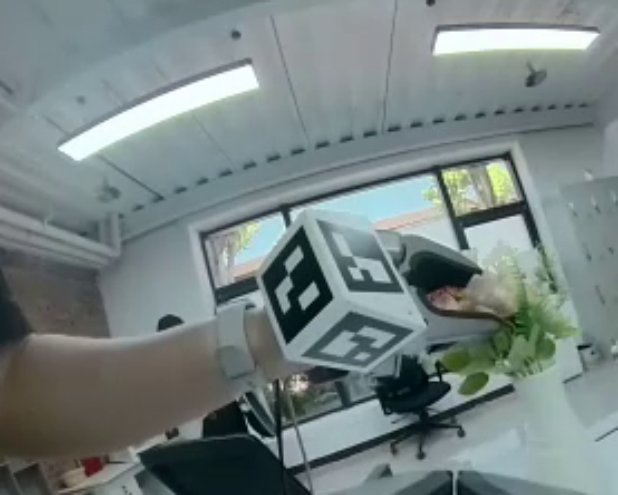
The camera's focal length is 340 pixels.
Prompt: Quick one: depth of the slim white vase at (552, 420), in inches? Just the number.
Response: 9.4

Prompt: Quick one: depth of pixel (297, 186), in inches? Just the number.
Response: 137.6

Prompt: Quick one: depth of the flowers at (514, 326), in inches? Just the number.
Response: 9.6

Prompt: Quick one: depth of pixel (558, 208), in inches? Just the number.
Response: 102.6

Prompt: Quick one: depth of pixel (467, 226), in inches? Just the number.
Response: 125.7

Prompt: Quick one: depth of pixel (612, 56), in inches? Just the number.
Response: 86.0

